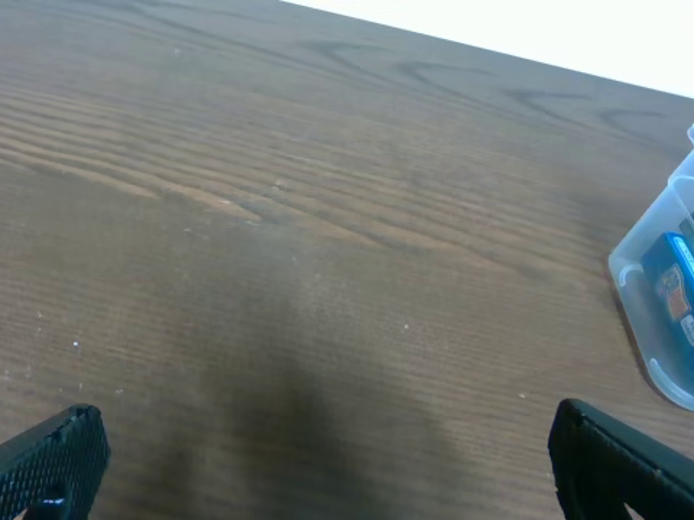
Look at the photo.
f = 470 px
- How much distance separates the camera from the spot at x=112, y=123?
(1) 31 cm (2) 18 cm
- 1
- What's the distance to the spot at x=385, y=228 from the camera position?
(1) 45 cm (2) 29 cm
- 2
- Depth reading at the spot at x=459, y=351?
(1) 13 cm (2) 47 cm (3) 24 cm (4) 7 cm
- 3
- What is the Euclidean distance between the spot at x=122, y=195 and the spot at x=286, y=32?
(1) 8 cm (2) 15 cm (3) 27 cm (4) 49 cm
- 3
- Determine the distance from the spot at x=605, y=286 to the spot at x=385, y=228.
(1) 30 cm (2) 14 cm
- 2
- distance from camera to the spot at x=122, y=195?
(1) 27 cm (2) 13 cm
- 1
